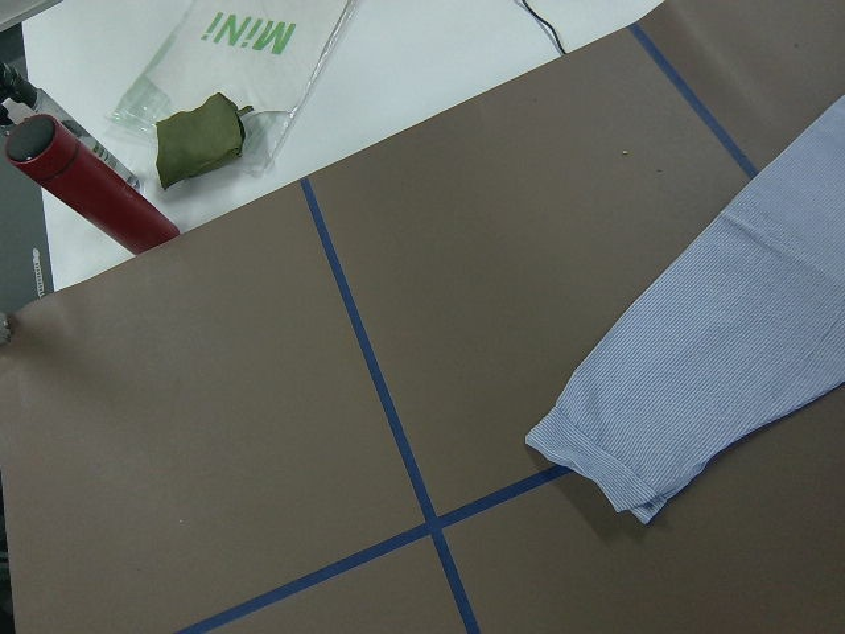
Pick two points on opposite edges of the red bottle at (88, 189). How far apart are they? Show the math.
Physical span ≈ 5.8 cm
Endpoints: (74, 207), (108, 167)
Apparent span = √((108 - 74)² + (207 - 167)²) = 52 px
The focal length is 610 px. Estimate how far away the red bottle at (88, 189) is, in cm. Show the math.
Distance = focal length · physical span / apparent span = 610 · 5.8 / 52 = 68.0 cm
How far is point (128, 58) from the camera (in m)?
0.969
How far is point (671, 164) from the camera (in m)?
0.599
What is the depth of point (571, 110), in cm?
64.6
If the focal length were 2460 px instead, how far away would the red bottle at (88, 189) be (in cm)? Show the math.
Distance = focal length · physical span / apparent span = 2460 · 5.8 / 52 = 274.4 cm
